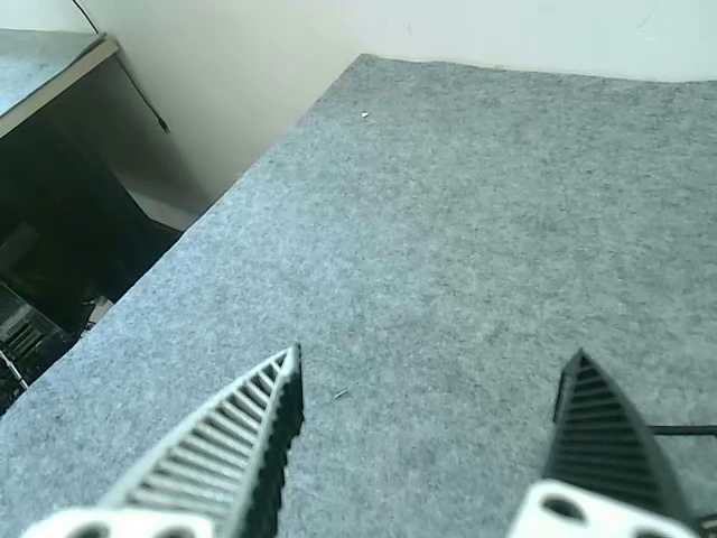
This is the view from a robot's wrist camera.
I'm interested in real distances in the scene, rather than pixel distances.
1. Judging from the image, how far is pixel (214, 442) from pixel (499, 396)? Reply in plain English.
They're about 25.2 centimeters apart.
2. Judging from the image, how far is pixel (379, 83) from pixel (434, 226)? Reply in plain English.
They're about 24.0 centimeters apart.
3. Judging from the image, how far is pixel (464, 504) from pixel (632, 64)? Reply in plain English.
They're about 40.4 centimeters apart.
